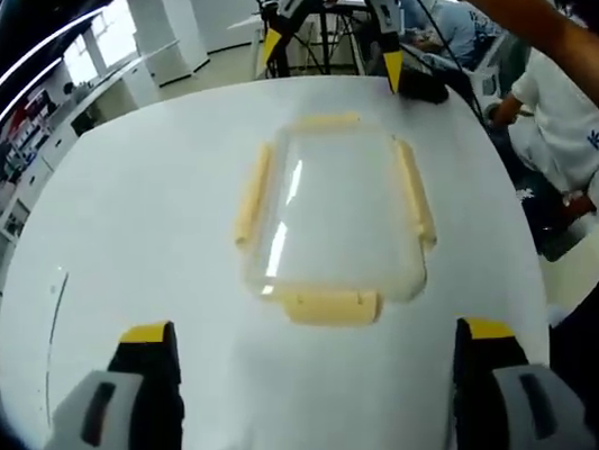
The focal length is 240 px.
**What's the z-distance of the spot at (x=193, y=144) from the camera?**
Close to 0.305 m.

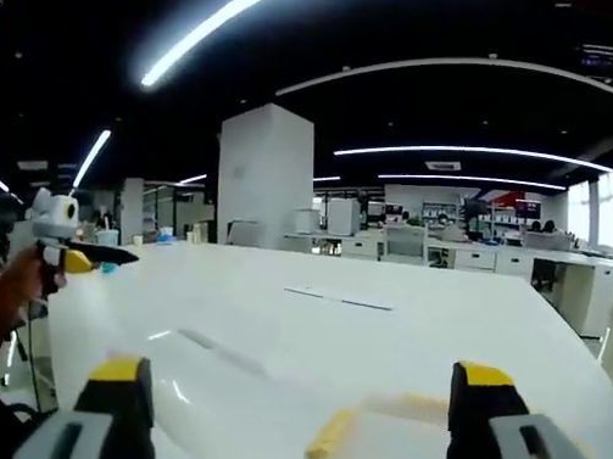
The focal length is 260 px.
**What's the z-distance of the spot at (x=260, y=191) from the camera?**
Close to 3.353 m.

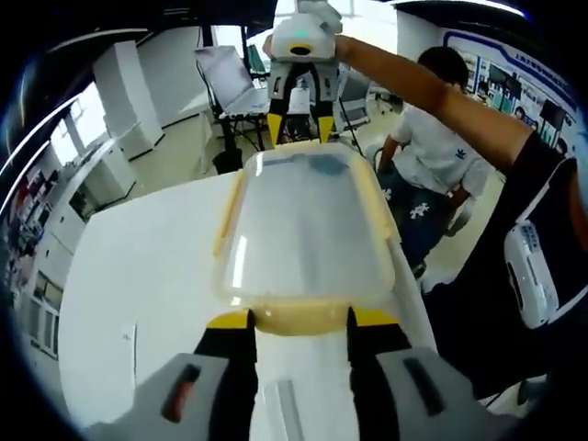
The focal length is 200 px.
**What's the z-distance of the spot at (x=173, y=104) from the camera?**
Close to 3.191 m.

